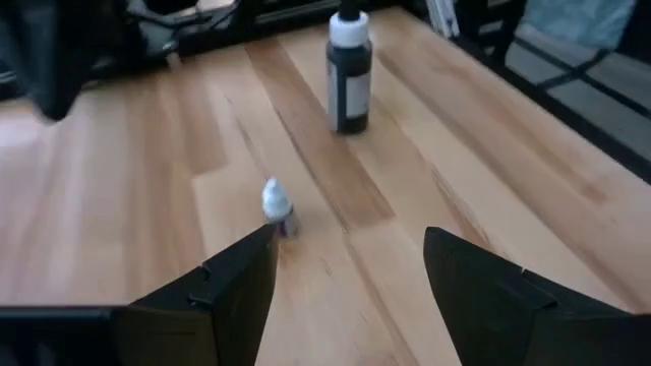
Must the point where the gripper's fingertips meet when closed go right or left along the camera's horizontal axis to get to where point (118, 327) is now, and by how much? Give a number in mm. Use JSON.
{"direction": "left", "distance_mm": 33}

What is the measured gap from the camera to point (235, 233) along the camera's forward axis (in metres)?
0.227

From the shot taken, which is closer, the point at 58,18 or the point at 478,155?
the point at 58,18

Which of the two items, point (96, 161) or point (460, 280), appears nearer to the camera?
point (460, 280)

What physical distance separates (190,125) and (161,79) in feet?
0.322

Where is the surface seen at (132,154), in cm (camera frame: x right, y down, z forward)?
(-17.2, -2.8, 28.9)

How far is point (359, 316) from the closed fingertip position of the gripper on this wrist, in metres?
0.095

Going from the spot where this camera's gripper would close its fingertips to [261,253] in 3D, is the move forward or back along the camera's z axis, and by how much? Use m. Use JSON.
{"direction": "back", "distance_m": 0.025}

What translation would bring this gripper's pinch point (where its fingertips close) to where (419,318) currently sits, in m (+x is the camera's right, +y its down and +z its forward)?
(0.041, 0.055, 0.074)

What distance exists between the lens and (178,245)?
0.224m

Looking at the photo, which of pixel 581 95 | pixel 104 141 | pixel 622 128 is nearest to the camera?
pixel 104 141

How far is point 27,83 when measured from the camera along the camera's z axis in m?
0.168

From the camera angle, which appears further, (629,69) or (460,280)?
(629,69)

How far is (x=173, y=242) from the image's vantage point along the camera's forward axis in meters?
0.226

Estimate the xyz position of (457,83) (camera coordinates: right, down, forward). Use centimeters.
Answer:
(12.9, -10.2, 32.6)

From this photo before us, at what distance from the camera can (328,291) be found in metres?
0.196

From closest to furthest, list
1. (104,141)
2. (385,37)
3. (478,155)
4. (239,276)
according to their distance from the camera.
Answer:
(239,276), (478,155), (104,141), (385,37)

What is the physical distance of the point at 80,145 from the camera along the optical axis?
299 millimetres

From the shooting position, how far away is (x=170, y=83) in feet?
1.172

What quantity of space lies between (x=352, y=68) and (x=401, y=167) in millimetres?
83

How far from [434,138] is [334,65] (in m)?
0.105

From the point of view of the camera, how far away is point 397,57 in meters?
0.364

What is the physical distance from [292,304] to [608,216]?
217 millimetres

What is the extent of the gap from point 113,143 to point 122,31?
0.151 m

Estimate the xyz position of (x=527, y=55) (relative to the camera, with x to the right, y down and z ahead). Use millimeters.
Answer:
(1076, -705, 1759)

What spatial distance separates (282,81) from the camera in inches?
13.68

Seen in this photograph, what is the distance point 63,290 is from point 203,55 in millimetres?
292
